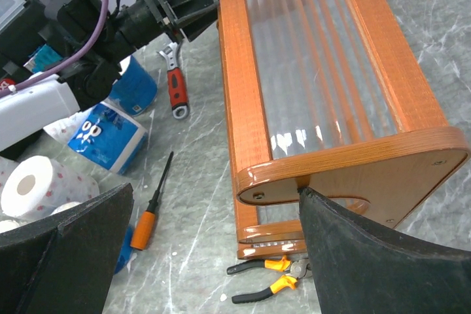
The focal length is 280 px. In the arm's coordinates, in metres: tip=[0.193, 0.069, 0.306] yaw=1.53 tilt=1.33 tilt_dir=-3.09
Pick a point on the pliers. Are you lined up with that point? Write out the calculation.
Pliers: at (301, 267)
Going straight down, the gripper lands at: (273, 236)
Gap right in the picture ≈ 0.005 m
Gap up in the picture ≈ -0.019 m
Picture right, in the arm's axes = (cos(yaw), sin(yaw)) = (cos(1.53), sin(1.53)) = (0.041, 0.999)
Picture up, in the arm's axes = (-sin(yaw), cos(yaw)) = (-0.999, 0.041)
Move = gap right × picture right + gap up × picture up = 0.005 × (0.041, 0.999) + (-0.019) × (-0.999, 0.041) = (0.019, 0.004) m
Target = tip + move = (0.193, 0.069) + (0.019, 0.004) = (0.212, 0.073) m
Length of the move = √(0.019² + 0.004²) = 0.019 m
Lined up (within 0.02 m)? 0.019 < 0.02, so yes
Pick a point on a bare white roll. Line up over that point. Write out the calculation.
Bare white roll: at (44, 184)
Going straight down, the gripper lands at: (273, 236)
Gap right in the picture ≈ -0.380 m
Gap up in the picture ≈ 0.110 m
Picture right, in the arm's axes = (cos(yaw), sin(yaw)) = (cos(1.53), sin(1.53)) = (0.041, 0.999)
Picture up, in the arm's axes = (-sin(yaw), cos(yaw)) = (-0.999, 0.041)
Move = gap right × picture right + gap up × picture up = -0.380 × (0.041, 0.999) + 0.110 × (-0.999, 0.041) = (-0.125, -0.375) m
Target = tip + move = (0.193, 0.069) + (-0.125, -0.375) = (0.068, -0.306) m
Length of the move = √((-0.125)² + (-0.375)²) = 0.395 m
Lined up already (within 0.02 m)? 0.395 ≥ 0.02, so no
